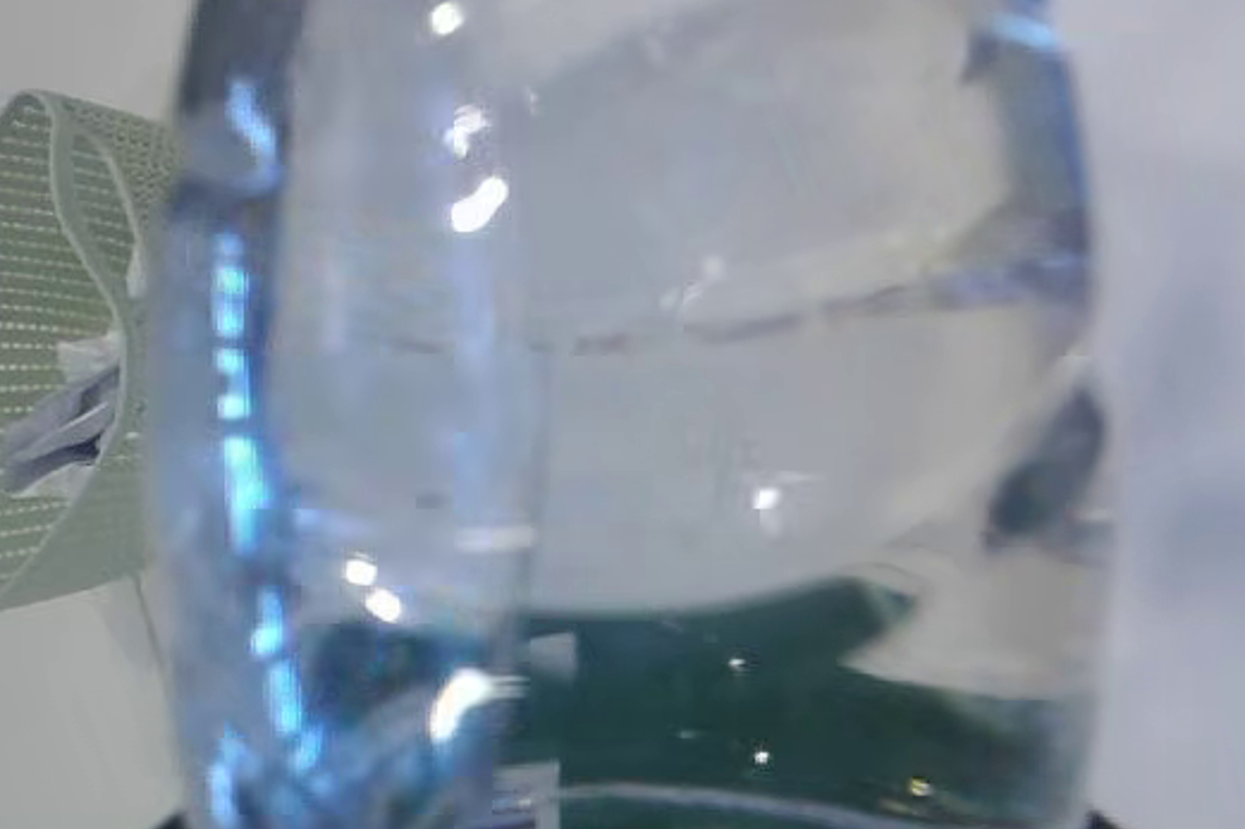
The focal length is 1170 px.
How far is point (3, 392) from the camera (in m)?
0.555
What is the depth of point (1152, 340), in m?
0.263
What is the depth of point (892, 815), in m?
0.105
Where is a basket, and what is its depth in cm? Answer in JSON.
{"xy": [37, 266], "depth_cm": 52.7}
